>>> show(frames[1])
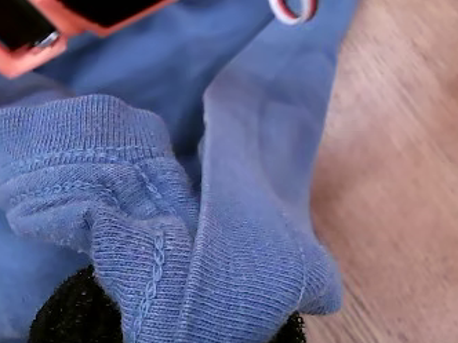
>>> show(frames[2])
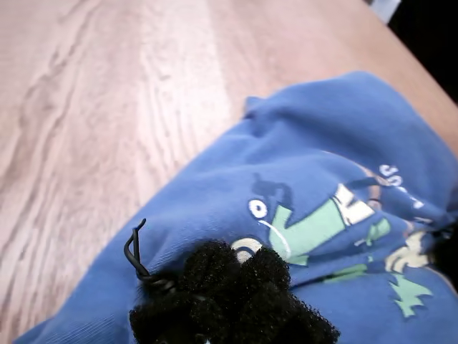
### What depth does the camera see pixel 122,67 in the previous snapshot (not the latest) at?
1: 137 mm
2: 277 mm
2

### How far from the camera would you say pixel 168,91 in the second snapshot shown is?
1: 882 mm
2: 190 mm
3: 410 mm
2

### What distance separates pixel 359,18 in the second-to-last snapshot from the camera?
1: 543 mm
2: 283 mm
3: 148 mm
2

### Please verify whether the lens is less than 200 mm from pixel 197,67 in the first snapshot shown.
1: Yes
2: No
2

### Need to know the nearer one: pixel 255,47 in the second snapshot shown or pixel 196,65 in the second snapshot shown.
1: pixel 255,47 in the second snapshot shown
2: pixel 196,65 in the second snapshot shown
2

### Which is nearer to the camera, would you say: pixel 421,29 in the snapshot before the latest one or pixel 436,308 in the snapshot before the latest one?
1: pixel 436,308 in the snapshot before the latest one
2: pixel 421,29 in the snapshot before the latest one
1

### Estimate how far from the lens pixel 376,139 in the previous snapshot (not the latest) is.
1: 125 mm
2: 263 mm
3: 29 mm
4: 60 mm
2

